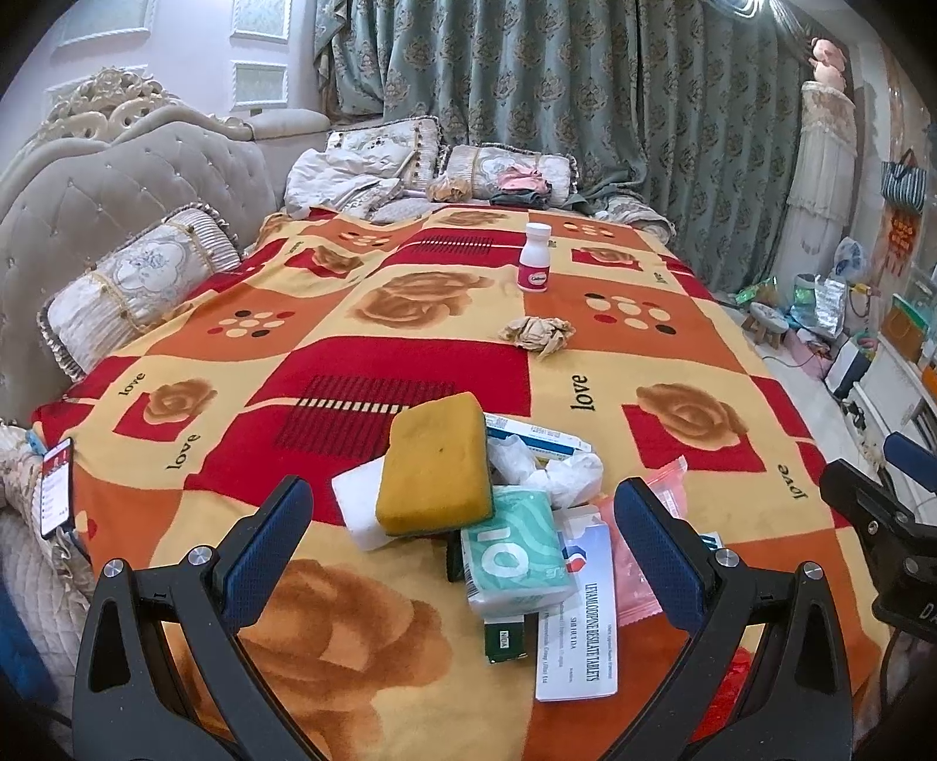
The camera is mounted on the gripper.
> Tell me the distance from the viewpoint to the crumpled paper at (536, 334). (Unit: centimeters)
40.1 centimeters
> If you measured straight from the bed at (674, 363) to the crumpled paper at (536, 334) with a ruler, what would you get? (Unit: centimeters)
19.2 centimeters
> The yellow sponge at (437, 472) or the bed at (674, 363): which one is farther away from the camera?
the bed
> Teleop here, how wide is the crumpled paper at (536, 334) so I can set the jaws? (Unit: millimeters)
41 millimeters
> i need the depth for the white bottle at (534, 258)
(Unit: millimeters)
520 millimeters
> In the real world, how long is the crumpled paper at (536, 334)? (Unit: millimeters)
68 millimeters
